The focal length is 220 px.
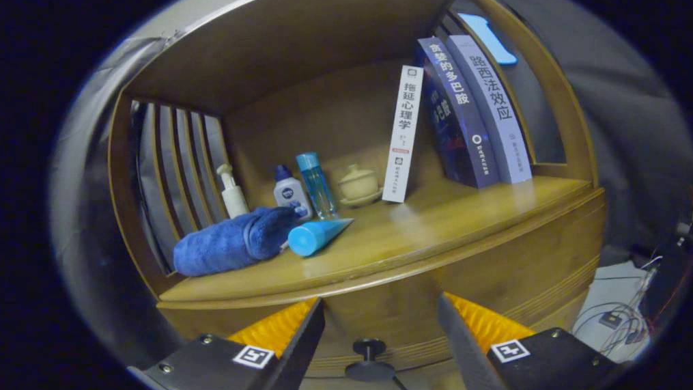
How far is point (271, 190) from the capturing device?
515 millimetres

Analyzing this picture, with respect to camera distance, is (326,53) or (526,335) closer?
(526,335)

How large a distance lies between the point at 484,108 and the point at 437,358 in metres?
0.316

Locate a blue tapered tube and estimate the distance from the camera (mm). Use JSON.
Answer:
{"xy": [316, 235], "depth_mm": 198}

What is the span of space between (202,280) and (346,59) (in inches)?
21.24

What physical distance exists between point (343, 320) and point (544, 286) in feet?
0.573

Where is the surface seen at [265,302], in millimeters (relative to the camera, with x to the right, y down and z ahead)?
(-66, 91, 145)

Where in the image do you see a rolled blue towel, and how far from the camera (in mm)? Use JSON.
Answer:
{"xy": [233, 241], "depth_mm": 225}

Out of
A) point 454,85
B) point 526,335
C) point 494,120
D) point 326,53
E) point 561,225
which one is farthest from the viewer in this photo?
point 326,53

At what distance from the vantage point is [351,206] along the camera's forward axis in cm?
42.6

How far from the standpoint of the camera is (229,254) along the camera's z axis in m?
0.222

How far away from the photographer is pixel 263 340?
0.263 feet

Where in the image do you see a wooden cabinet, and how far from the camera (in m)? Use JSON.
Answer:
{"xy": [485, 267], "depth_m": 0.125}

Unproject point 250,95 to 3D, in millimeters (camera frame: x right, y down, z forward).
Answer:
(-246, -281, 466)

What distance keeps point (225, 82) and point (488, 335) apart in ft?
1.831

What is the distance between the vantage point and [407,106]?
0.298m

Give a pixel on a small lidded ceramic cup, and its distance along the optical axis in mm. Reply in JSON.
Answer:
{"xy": [358, 184], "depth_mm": 382}

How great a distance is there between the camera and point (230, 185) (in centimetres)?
42.2

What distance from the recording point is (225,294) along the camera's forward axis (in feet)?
0.533

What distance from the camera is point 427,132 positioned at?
0.438 meters

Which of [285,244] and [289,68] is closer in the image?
[285,244]
